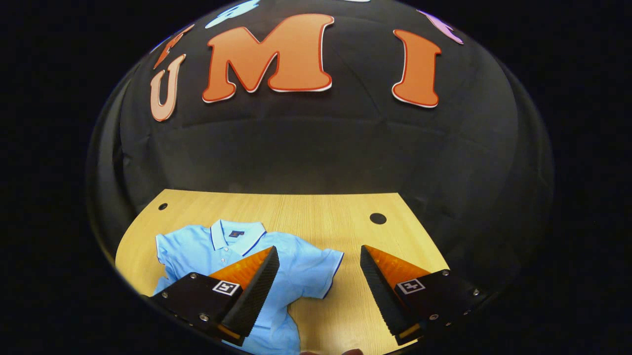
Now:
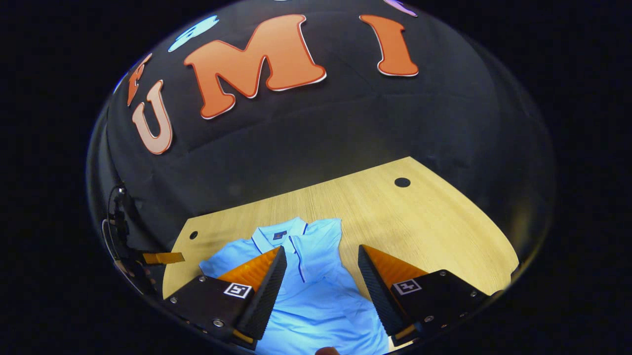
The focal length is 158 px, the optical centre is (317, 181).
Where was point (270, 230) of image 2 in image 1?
[230, 226]
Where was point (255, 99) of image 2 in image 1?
[253, 94]
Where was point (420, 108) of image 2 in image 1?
[425, 145]
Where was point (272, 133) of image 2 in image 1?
[261, 133]
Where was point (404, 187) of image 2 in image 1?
[377, 223]
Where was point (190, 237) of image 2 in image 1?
[159, 208]
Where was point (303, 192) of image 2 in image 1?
[275, 198]
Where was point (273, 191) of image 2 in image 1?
[248, 188]
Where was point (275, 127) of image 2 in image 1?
[265, 128]
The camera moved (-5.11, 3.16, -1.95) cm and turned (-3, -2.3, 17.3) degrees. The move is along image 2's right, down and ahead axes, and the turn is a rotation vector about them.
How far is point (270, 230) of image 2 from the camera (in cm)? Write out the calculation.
Match in image 1: (230, 226)
Lens distortion: too large to triangulate
Depth ≈ 42.1 cm
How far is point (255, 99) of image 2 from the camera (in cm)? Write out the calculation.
Match in image 1: (253, 94)
Lens distortion: too large to triangulate
Depth ≈ 32.6 cm
